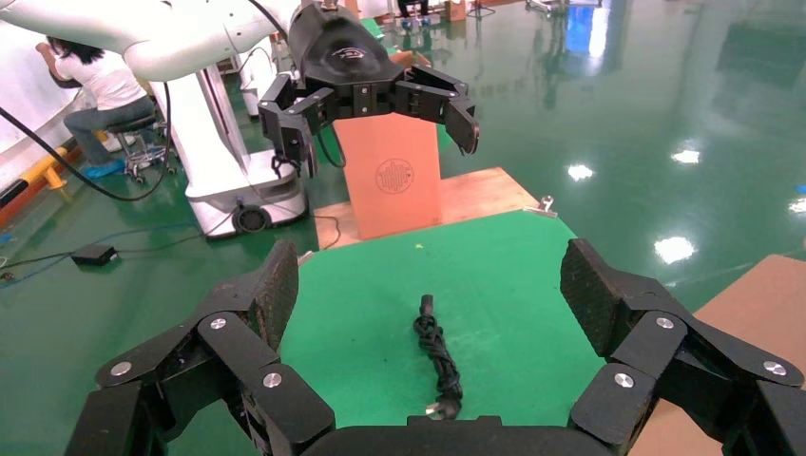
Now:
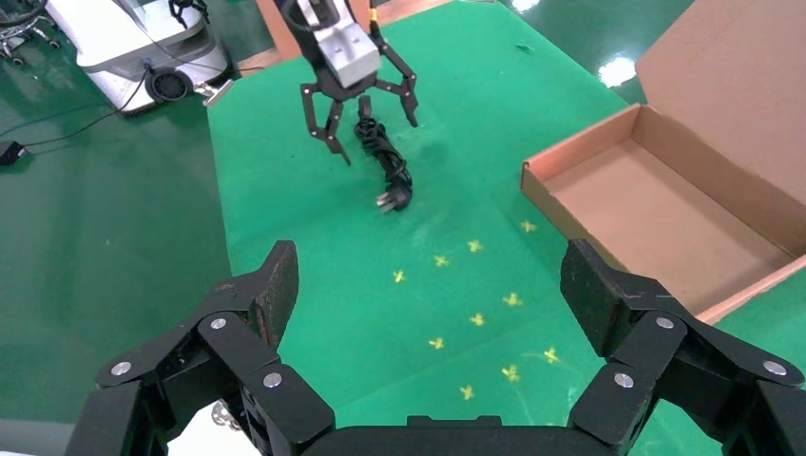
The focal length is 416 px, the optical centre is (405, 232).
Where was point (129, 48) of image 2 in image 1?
[230, 188]
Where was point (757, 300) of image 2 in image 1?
out of view
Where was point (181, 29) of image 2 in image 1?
[274, 178]
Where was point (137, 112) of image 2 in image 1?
[218, 238]
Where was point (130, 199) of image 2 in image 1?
[188, 316]
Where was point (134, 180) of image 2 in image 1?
[197, 299]
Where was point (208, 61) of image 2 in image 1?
[289, 205]
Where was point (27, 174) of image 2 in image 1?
[110, 275]
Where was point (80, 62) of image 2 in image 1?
[188, 192]
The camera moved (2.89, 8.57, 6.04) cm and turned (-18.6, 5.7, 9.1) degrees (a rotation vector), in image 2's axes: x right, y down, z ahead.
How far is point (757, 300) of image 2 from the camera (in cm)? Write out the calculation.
Match in image 1: out of view, so can't triangulate
Depth by eye ≈ 41.0 cm
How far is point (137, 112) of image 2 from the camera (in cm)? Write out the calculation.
Match in image 1: (218, 238)
Lens distortion: small
With the camera's turn undone = (218, 238) rotated by (18.6, -5.7, -9.1) degrees = (149, 133)
Parallax in y = 133 − 112 = 21 px
Pixels from centre = 133 − 232 = -99 px
Depth = (focal length × move down − pixels from centre × move ahead) ÷ parallax = (416 × 8.57 − (-99) × 6.04) ÷ 21 = (3565.12 − (-597.96)) ÷ 21 = 4163.08 ÷ 21 = 198.2 cm
